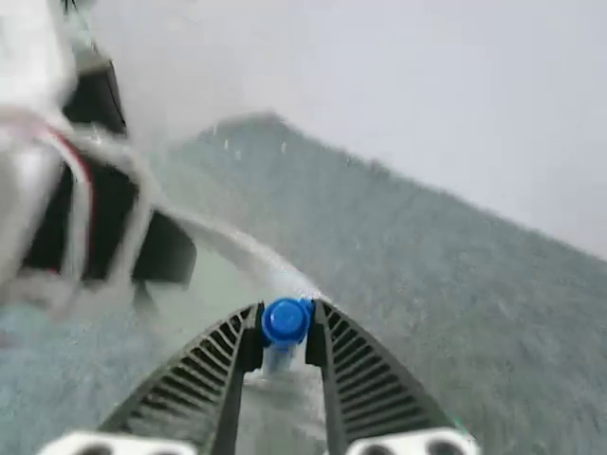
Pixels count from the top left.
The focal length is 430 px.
From this vantage point, how far off is the blue-capped pen located at (285, 320)?
4.7 inches
Let me know the depth of pixel (259, 426).
12.1 inches
Distance from the blue-capped pen located at (285, 320) to pixel (121, 209)?
2.1 inches
